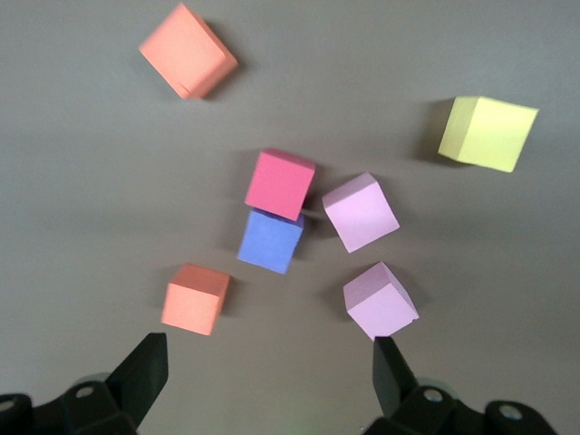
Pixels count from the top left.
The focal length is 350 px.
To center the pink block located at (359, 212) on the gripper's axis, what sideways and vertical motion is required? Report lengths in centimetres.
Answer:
right by 8.3 centimetres and up by 5.2 centimetres
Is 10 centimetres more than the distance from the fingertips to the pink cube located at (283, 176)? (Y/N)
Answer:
N
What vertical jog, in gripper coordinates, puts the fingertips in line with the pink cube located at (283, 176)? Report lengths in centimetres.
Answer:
up by 9.2 centimetres
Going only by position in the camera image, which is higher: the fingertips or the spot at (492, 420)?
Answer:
the fingertips
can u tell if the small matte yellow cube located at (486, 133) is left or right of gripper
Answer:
right
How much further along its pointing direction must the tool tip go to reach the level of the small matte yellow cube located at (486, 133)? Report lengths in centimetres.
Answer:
20.1 centimetres
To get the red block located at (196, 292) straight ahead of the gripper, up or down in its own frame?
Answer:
down
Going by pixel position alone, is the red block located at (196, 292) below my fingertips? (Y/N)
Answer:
N
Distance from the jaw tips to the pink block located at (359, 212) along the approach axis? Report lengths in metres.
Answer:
0.228 metres
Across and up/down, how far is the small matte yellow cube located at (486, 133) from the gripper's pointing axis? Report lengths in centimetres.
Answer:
right by 20.5 centimetres and up by 13.4 centimetres
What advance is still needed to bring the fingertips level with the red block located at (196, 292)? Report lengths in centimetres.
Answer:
26.1 centimetres
